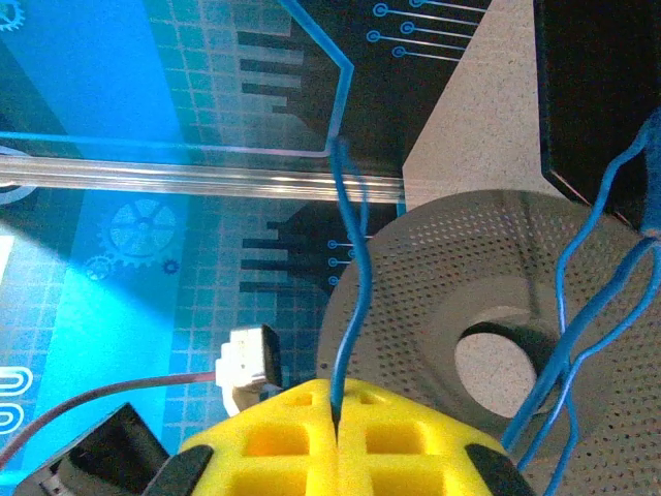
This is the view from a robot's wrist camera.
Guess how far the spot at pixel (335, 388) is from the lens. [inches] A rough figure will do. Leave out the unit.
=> 3
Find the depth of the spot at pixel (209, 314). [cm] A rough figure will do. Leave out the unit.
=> 70
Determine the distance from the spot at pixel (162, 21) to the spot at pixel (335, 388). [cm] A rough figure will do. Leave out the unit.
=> 56
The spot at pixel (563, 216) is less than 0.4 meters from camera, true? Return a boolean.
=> true
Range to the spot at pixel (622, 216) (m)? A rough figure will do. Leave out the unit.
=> 0.23
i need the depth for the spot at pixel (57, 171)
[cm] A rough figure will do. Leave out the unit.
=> 74
